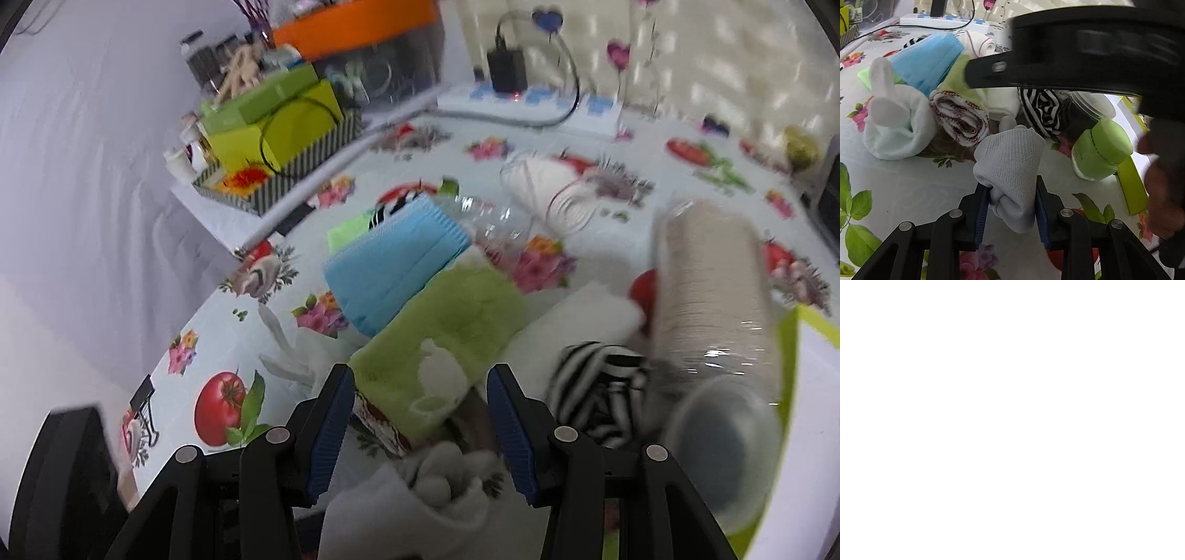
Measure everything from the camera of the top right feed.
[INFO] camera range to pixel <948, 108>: 11.3 cm
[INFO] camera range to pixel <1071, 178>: 17.6 cm
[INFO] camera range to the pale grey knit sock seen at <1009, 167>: 9.7 cm
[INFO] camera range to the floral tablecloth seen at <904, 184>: 11.5 cm
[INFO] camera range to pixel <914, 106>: 10.4 cm
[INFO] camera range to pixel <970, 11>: 42.9 cm
